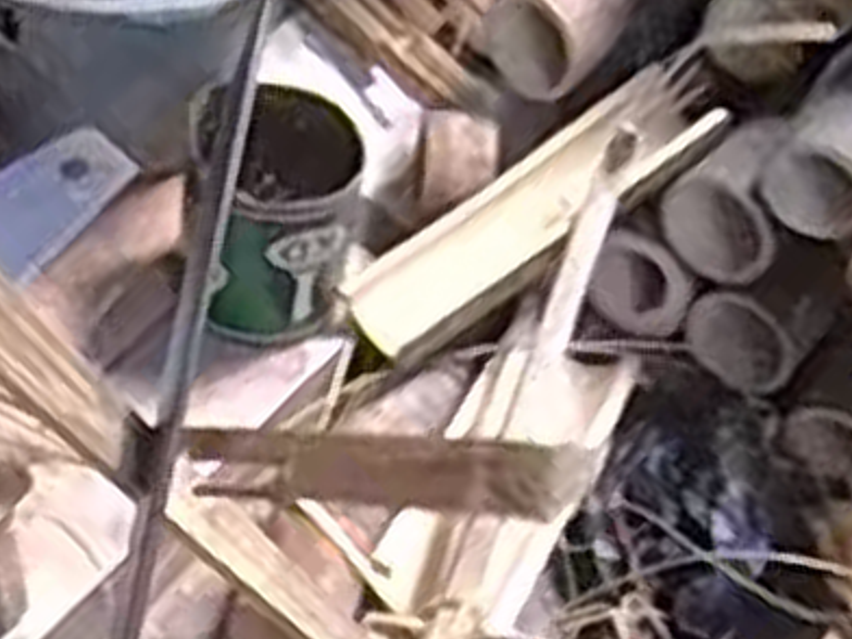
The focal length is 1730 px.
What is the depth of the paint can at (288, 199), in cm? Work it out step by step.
Edge pixels: (276, 83), (276, 346)
True size ≈ 15.1 cm
Size in pixels = 346 − 83 = 263 px
Distance from the camera = focal length × true size / size in pixels = 1730 × 15.1 / 263 = 99.3 cm
